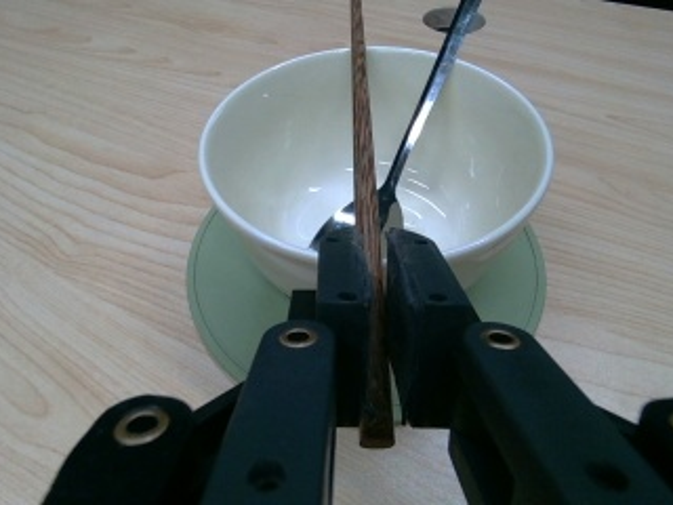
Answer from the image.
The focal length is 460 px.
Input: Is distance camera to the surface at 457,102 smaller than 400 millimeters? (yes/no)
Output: Yes.
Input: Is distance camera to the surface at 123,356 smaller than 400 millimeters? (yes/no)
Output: Yes.
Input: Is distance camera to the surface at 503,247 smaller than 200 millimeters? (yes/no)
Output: Yes.
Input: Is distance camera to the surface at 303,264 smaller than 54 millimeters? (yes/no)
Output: No.
